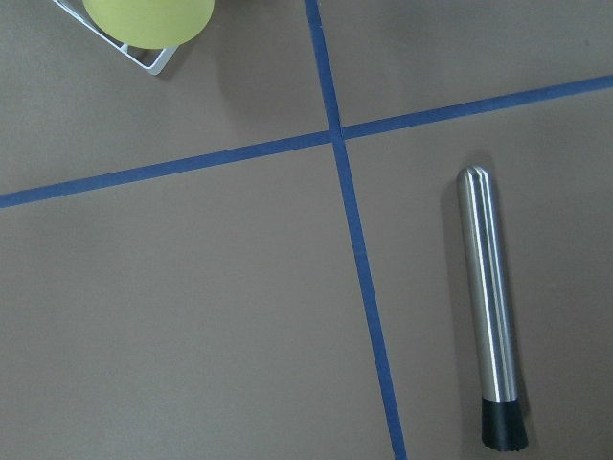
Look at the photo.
Not the pixel distance, the real one: how far is the point at <148, 333> from the point at <163, 323>? Tell me briefly. Roughly 1.4 cm.
What's the camera's distance to the point at <148, 333>? Tell me briefly. 34.7 cm.
The point at <529, 419> is how far from the camera? Tell me briefly. It's about 35.0 cm away.
Looking at this photo, what's the depth of the point at <163, 323>? Tell me briefly. Close to 34.7 cm.
